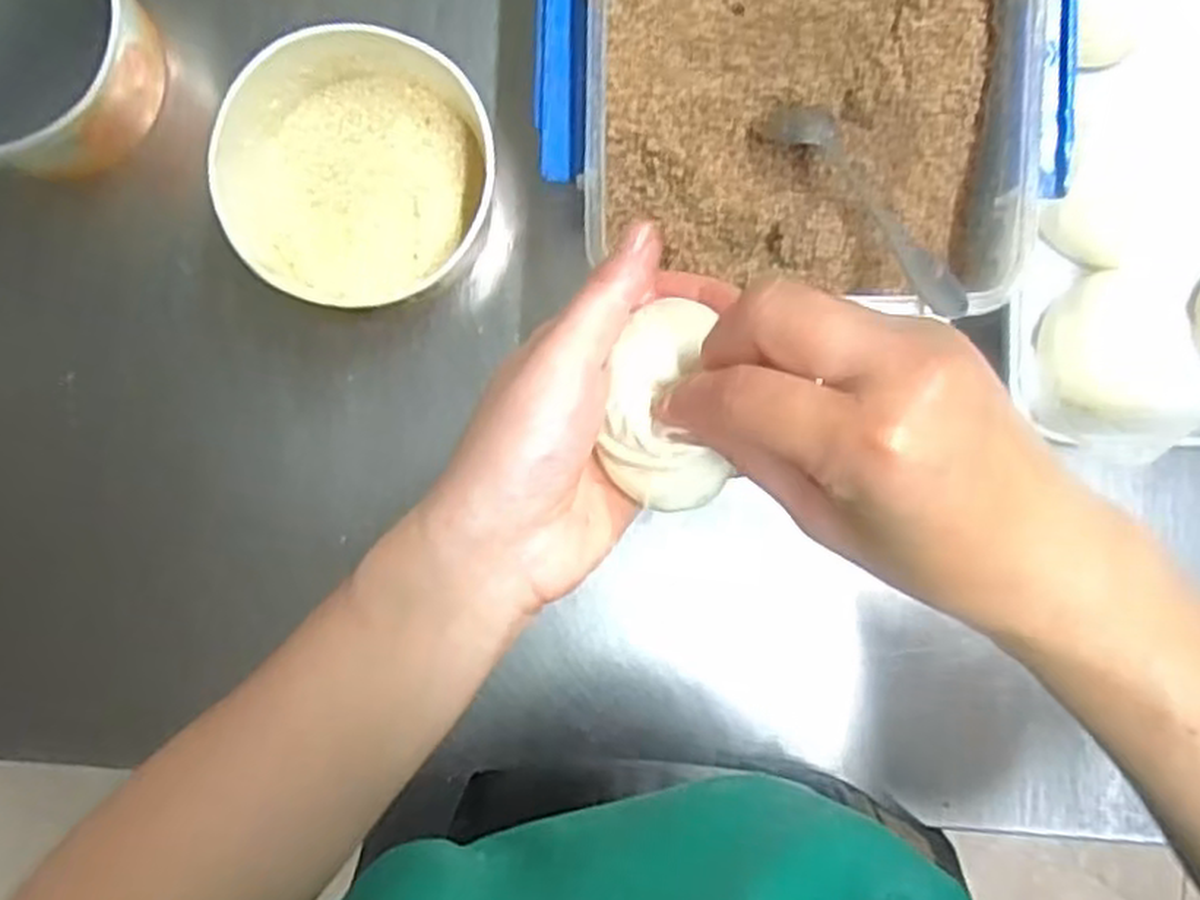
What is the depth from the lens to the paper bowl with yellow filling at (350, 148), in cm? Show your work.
Opposite edges: (207, 166), (495, 166)
Actual size across the view ≈ 14.6 cm
Apparent size = 495 − 207 = 288 px
Focal length ≈ 910 px
Depth = focal length × actual size ÷ apparent size = 910 × 14.6 ÷ 288 = 46.1 cm
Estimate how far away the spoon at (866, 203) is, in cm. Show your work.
Opposite edges: (774, 109), (968, 308)
Actual size across the view ≈ 13.1 cm
Apparent size = √((968 − 774)² + (308 − 109)²) = 278 px
Depth = focal length × actual size ÷ apparent size = 910 × 13.1 ÷ 278 = 42.9 cm
